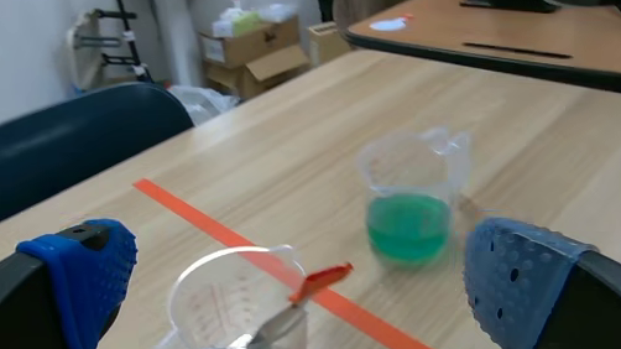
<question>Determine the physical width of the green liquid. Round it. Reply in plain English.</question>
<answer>Edge to edge, the green liquid spans 0.07 m.</answer>
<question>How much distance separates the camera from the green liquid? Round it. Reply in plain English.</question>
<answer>The distance from the camera to the green liquid comes out to 0.42 m.</answer>
